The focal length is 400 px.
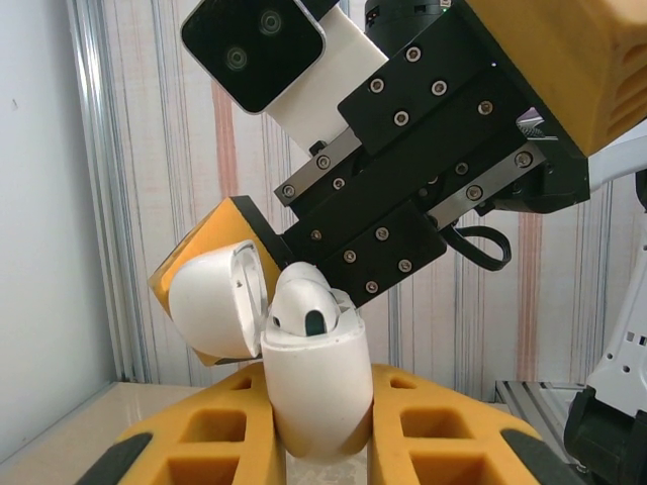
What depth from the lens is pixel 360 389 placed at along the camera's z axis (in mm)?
69

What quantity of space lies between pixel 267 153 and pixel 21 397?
59.5 centimetres

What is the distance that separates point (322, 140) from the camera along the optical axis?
0.17 m

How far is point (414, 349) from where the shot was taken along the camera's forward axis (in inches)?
28.27

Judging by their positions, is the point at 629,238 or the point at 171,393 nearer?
the point at 629,238

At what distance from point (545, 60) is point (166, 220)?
30.13 inches

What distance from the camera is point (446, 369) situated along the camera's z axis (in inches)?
28.07

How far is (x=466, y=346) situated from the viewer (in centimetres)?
70.1

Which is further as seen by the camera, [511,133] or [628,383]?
[628,383]

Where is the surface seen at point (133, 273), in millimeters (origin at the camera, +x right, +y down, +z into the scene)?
(-377, 68, 798)

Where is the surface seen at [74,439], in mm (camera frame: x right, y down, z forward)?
(-375, 305, 597)

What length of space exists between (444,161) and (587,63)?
0.07 meters

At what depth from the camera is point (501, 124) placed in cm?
13.5

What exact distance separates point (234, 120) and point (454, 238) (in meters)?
0.62

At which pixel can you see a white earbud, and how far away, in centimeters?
(303, 307), 7.0 centimeters

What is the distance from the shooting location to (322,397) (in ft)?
0.22

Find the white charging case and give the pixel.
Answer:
[321, 389]

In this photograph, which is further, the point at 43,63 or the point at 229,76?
the point at 43,63

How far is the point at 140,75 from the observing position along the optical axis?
73.4 cm
